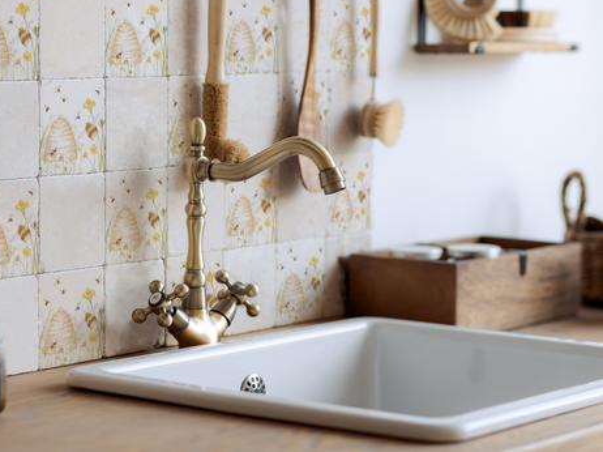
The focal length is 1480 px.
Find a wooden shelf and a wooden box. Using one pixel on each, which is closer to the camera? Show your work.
Wooden shelf: pixel (492, 47), depth ≈ 212.4 cm
Wooden box: pixel (470, 286), depth ≈ 191.7 cm
Comparison: 191.7 < 212.4
Answer: wooden box
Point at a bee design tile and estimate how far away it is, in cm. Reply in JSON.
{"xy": [4, 229], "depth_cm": 162.8}
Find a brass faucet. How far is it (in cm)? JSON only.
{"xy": [192, 288], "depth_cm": 176.0}
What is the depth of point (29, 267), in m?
1.65
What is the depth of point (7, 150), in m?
1.62
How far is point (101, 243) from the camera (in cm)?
171.5
